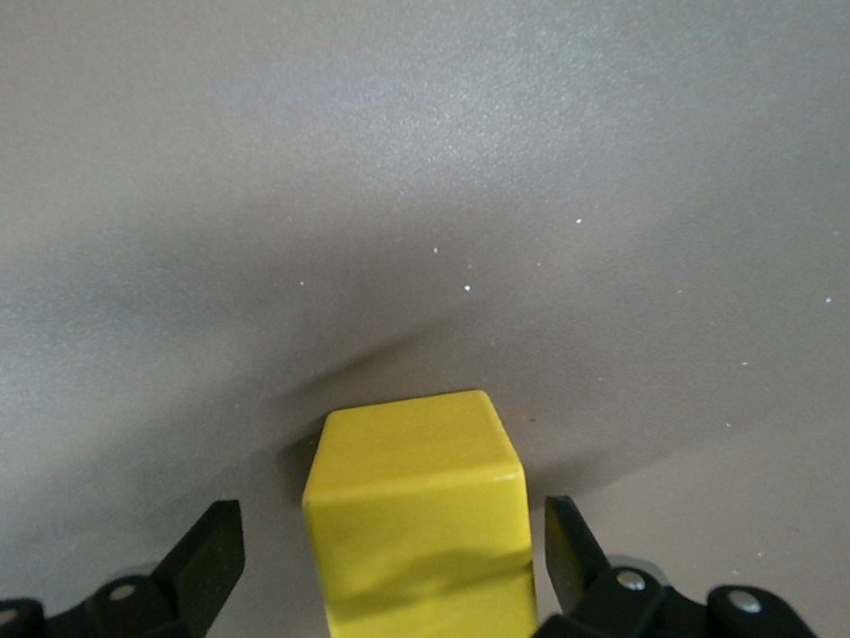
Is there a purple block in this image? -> No
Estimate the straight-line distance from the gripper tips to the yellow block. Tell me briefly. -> Around 0.039 m, I'd say.
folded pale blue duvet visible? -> No
